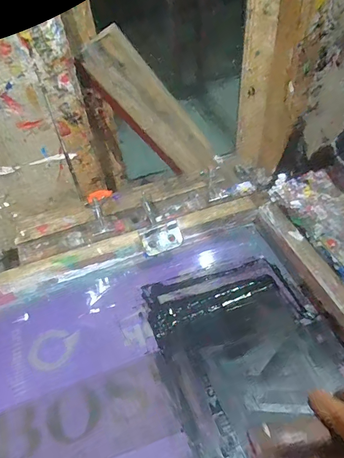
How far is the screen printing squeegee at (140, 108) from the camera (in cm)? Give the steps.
Opposite edges: (92, 39), (200, 172)
Physical size ≈ 31.7 cm
Size in pixels = √((200 − 92)² + (172 − 39)²) = 171 px
Focal length ≈ 360 px
Depth = focal length × physical size / size in pixels = 360 × 31.7 / 171 = 66.7 cm
